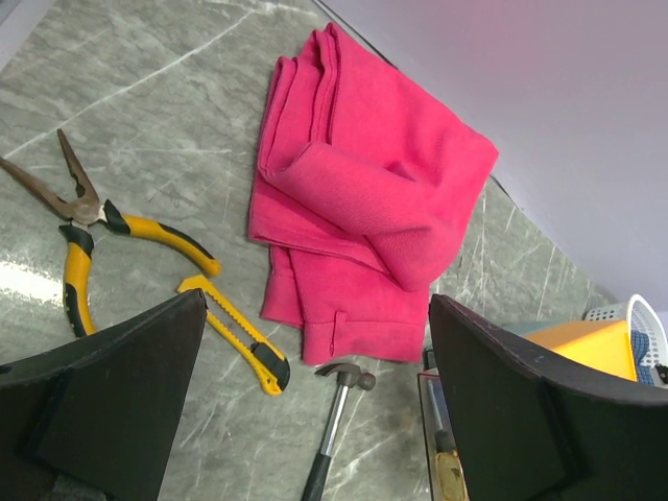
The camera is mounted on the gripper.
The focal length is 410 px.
Query: Is the horizontal gap from the yellow handle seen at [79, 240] to the left edge bigger than half the image width?
Result: no
Query: Taking max over x of the image's centre point and the yellow handle, which would be picked, the centre or the object?
Result: the centre
